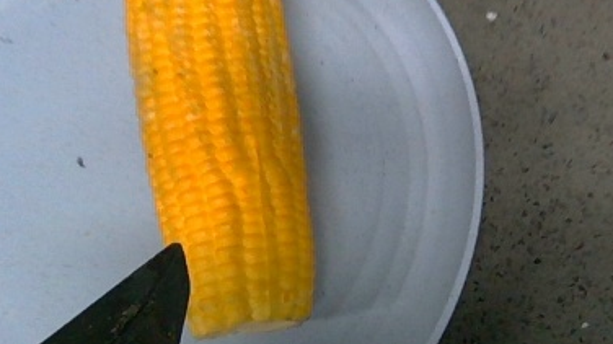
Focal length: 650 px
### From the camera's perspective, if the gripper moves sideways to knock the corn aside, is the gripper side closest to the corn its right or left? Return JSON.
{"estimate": "left"}

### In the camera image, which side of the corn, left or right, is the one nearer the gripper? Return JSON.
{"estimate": "right"}

